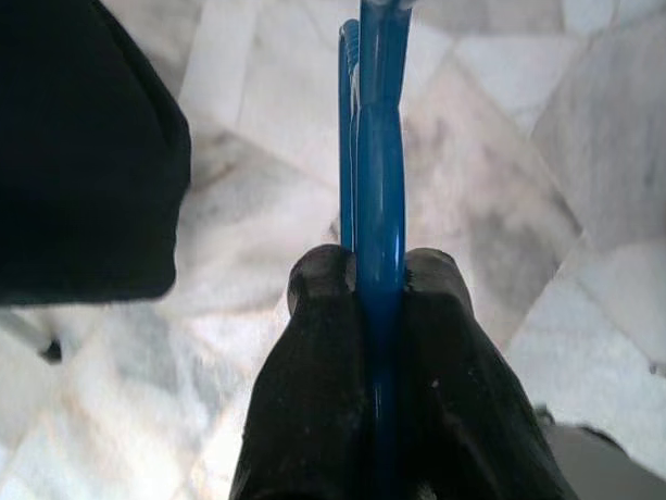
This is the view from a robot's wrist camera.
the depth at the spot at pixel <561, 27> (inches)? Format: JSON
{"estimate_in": 24.3}
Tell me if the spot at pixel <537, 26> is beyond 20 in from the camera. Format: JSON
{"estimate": true}
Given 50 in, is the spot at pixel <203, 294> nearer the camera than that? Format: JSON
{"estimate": true}
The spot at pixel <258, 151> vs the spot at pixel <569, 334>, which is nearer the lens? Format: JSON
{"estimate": "spot at pixel <569, 334>"}
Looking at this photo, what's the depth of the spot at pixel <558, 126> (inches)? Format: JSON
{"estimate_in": 23.6}
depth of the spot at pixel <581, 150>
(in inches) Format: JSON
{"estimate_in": 23.3}
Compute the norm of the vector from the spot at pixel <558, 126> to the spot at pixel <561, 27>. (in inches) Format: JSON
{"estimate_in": 5.9}
